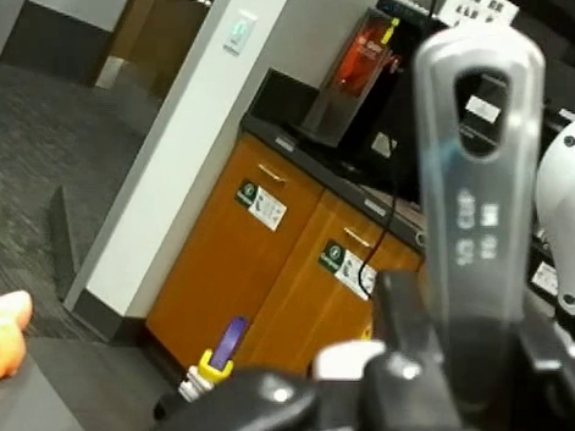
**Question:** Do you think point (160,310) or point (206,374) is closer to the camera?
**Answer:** point (206,374)

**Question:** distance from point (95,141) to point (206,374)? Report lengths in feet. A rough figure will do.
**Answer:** 14

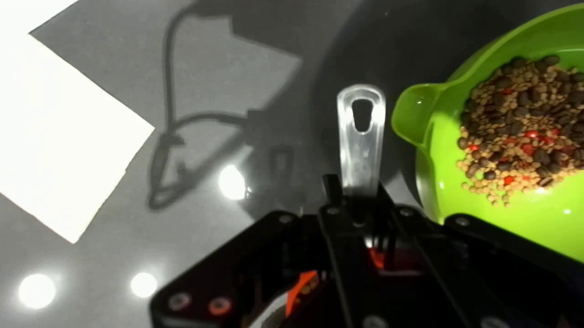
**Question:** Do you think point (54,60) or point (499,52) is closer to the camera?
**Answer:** point (499,52)

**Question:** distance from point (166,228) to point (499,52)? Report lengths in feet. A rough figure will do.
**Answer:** 1

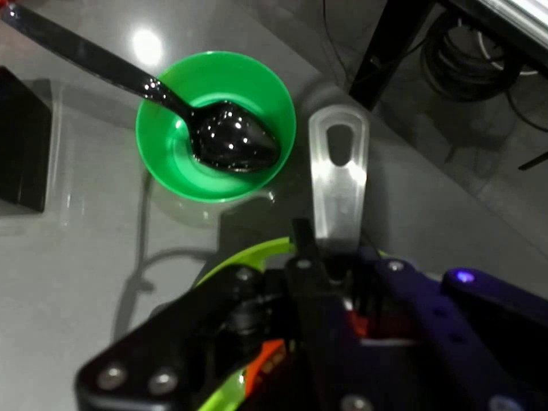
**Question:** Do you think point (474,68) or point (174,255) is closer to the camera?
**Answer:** point (174,255)

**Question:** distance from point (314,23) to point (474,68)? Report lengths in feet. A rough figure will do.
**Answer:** 2

